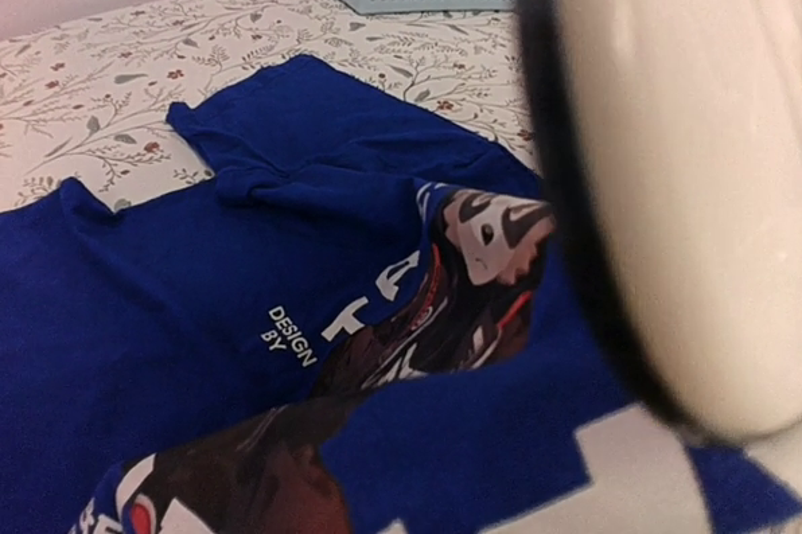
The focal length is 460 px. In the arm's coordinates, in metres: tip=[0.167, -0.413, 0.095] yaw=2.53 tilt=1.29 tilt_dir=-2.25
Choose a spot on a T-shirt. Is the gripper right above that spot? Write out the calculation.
T-shirt: at (178, 315)
Where the gripper would land: (377, 505)
Gap right in the image: about -0.101 m
Gap up in the image: about 0.074 m
Image right, in the arm's axes = (cos(yaw), sin(yaw)) = (cos(2.53), sin(2.53)) = (-0.819, 0.574)
Image up, in the arm's axes = (-sin(yaw), cos(yaw)) = (-0.574, -0.819)
Move = gap right * image right + gap up * image up = -0.101 * (-0.819, 0.574) + 0.074 * (-0.574, -0.819) = (0.040, -0.119) m
Target = tip + move = (0.167, -0.413) + (0.040, -0.119) = (0.207, -0.532) m
Length of the move = sqrt(0.040^2 + (-0.119)^2) = 0.126 m
Lined up (within 0.02 m)? 0.126 >= 0.02, so no
